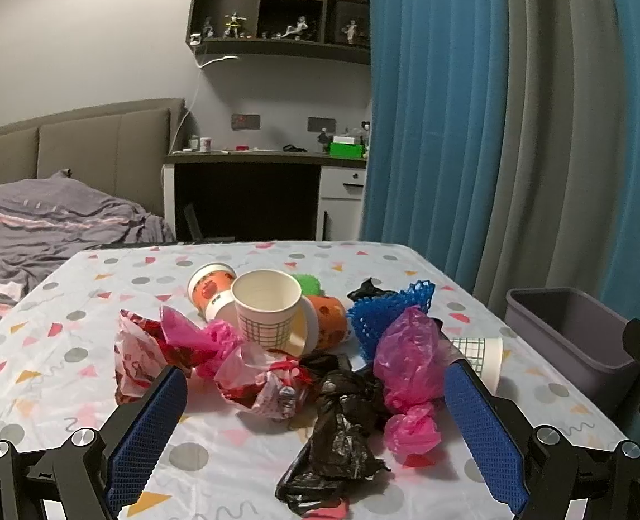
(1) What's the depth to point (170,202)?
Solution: about 141.6 cm
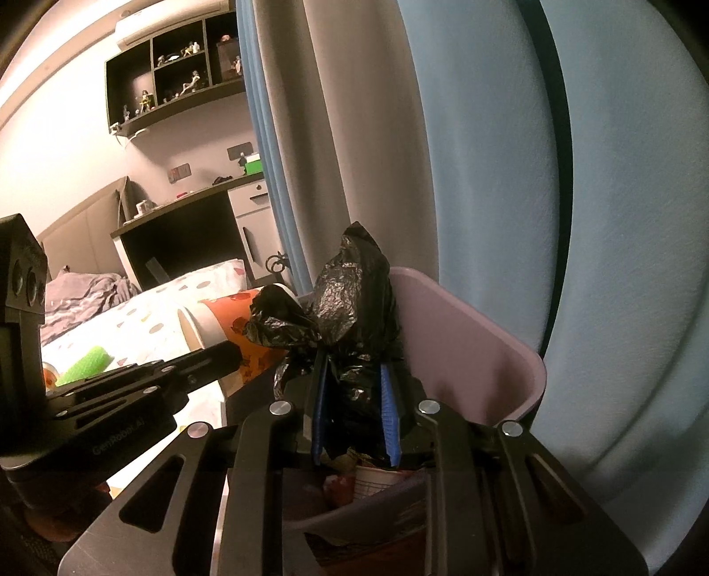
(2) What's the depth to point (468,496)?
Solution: about 4.3 cm
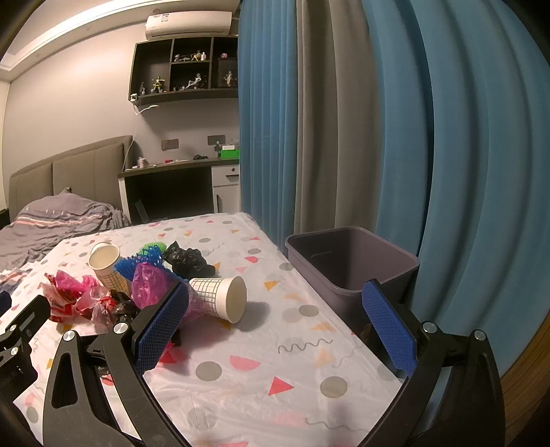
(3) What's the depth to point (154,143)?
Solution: about 168.2 cm
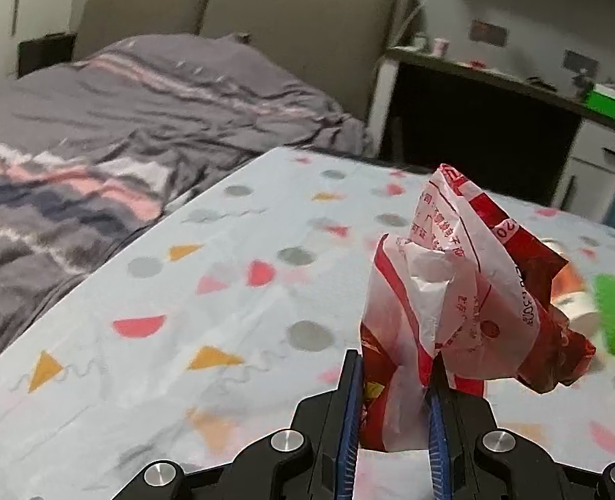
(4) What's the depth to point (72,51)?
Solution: about 195.7 cm
